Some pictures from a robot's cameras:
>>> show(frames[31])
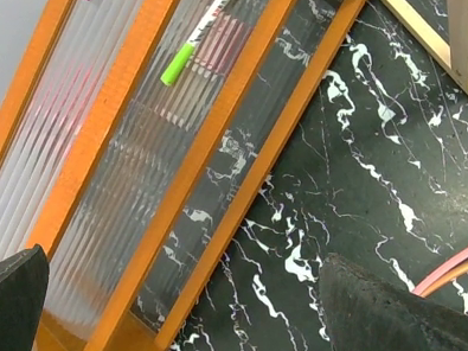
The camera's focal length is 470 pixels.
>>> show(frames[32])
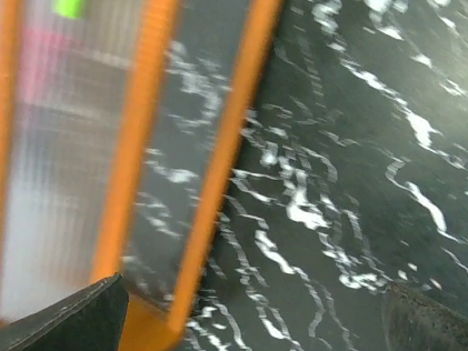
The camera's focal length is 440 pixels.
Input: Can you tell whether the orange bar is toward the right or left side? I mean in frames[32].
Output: left
